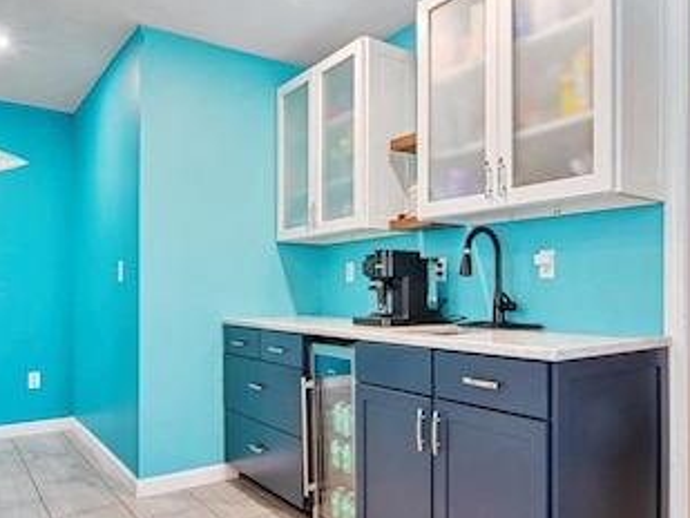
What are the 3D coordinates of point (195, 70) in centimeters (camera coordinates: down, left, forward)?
(-104, 80, 367)

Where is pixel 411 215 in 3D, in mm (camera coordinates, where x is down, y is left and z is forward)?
(-209, -343, 3049)

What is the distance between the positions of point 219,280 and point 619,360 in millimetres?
2448

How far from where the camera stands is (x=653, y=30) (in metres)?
1.98

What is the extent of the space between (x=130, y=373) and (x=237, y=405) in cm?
60

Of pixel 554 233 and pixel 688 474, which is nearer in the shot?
pixel 688 474

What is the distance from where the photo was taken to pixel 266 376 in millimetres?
3173

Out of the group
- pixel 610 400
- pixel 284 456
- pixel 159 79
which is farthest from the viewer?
pixel 159 79

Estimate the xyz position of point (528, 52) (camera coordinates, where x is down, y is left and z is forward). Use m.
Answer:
(-0.72, -0.65, 2.15)

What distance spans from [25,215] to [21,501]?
2.38 m

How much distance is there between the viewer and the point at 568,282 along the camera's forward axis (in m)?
2.34

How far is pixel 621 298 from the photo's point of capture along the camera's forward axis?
84.0 inches

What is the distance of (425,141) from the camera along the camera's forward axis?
2.58 metres

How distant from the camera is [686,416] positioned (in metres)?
1.92

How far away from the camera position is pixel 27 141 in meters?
5.09

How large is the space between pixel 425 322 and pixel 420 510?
968 millimetres

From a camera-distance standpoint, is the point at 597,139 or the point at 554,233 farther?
the point at 554,233

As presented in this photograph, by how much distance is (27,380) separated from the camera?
498 centimetres

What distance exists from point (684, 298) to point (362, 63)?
6.23 feet

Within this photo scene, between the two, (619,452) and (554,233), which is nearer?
(619,452)

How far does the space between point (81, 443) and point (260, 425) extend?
1.97 meters

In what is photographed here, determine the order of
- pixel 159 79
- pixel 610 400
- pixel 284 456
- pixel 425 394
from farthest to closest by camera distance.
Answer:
pixel 159 79, pixel 284 456, pixel 425 394, pixel 610 400

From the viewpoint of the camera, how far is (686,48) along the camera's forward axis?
1958mm
